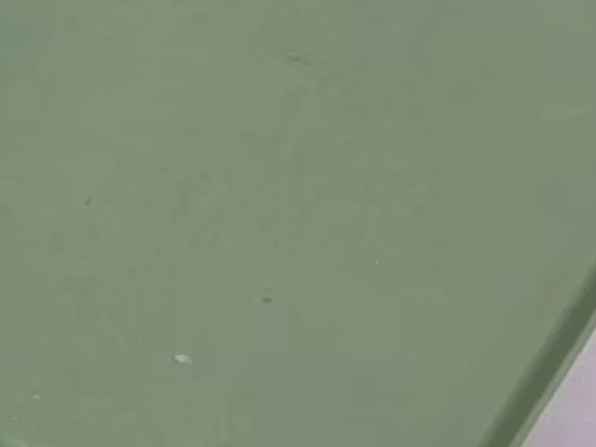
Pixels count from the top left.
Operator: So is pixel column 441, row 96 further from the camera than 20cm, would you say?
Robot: Yep.
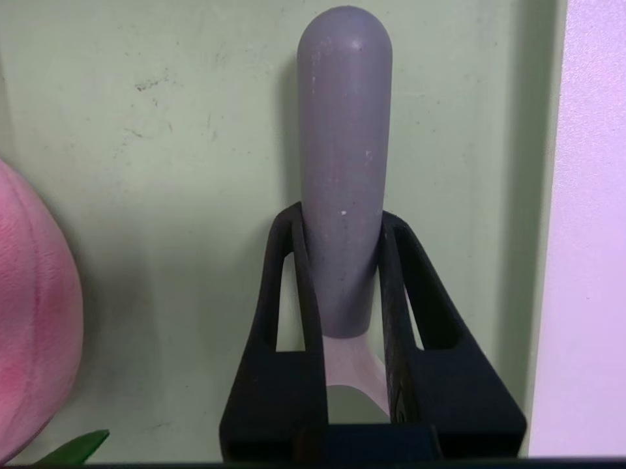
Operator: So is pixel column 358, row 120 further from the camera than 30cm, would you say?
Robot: Nope.
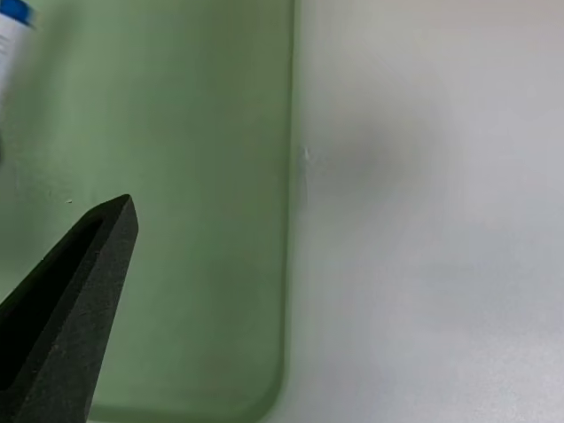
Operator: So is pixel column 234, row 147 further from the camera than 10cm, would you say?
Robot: Yep.
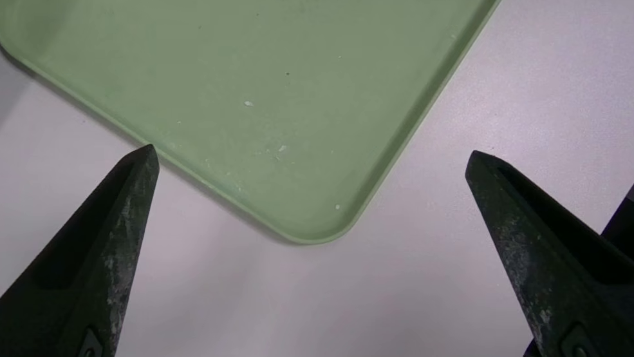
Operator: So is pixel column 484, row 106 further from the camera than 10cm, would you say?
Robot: Yep.
